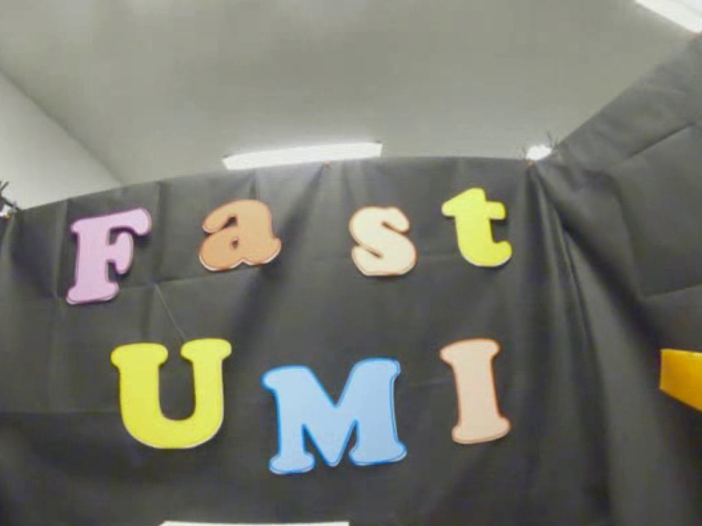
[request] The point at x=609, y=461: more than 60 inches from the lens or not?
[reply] No.
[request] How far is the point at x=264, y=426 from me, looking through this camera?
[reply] 1.059 meters.
